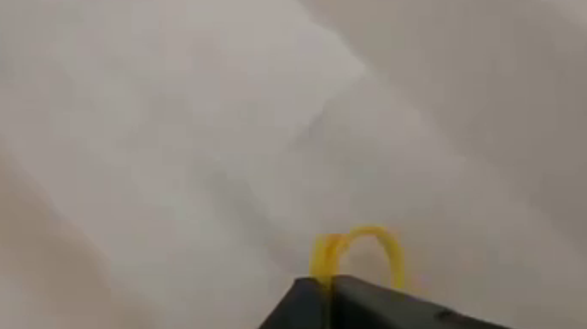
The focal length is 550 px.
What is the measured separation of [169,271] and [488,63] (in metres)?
0.098

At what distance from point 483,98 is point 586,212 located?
37 millimetres

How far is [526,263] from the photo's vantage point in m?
0.134

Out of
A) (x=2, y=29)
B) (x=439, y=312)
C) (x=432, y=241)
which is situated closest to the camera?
(x=439, y=312)

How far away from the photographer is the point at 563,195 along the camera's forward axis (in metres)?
0.137

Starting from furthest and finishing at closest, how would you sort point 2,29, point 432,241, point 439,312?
point 2,29 > point 432,241 > point 439,312

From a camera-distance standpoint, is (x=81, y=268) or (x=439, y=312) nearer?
(x=439, y=312)

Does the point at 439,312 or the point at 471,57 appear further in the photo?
the point at 471,57

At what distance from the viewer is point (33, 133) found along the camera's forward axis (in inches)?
6.03

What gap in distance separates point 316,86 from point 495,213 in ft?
0.182

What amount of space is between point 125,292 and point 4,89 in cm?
6.9

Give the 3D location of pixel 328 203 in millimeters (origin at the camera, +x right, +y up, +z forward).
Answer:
(9, -10, 142)

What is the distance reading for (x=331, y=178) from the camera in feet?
0.468

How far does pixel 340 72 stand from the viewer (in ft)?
0.486

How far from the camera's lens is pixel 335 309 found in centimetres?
9.5

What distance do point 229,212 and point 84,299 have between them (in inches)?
1.79

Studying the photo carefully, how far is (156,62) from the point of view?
0.154m

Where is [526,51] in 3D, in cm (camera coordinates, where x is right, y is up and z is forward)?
(5.9, 2.8, 14.4)

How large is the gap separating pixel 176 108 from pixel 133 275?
0.046m

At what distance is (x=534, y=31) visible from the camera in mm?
145

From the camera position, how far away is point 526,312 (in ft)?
0.433

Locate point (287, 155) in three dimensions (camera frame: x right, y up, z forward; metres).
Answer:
(-0.002, 0.002, 0.145)
